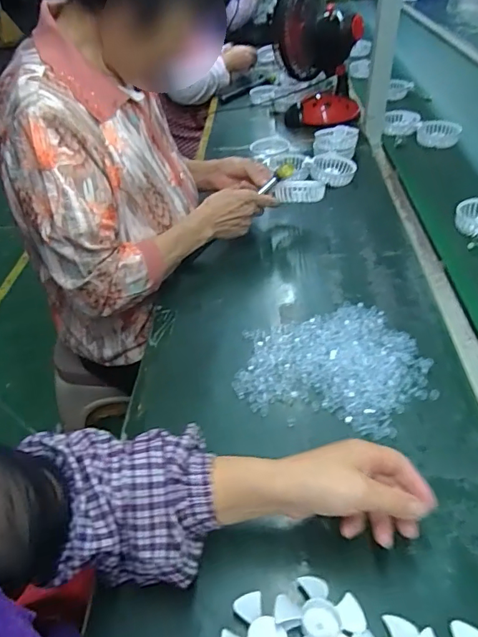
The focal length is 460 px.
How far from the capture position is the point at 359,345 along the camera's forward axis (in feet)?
2.07

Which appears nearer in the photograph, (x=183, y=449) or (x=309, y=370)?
(x=183, y=449)

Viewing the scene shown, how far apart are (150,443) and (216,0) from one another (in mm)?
572

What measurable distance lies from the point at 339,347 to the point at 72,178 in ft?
1.37

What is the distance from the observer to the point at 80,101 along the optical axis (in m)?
0.60

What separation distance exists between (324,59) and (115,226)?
908 millimetres

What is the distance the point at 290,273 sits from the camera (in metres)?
0.79

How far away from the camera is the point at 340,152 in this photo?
41.07 inches

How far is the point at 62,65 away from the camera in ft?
1.94

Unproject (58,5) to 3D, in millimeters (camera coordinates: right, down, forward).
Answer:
(-264, -458, 623)

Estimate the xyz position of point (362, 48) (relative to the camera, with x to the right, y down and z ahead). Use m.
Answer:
(0.496, -1.107, 1.875)

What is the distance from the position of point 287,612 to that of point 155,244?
49.3 centimetres

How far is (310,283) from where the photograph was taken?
0.76m

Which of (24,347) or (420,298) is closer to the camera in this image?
(420,298)

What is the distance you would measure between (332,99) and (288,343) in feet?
2.99

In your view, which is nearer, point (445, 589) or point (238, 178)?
point (445, 589)

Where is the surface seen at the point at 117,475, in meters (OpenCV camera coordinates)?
(-0.106, 0.133, 0.399)

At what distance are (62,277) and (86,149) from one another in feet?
0.59

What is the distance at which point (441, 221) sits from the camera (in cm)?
88.4

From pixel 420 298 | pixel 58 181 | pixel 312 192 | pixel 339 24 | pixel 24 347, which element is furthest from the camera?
pixel 24 347

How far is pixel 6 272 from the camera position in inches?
88.44

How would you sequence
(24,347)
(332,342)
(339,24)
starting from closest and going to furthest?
(332,342), (339,24), (24,347)

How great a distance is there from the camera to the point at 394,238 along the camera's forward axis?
2.728 feet
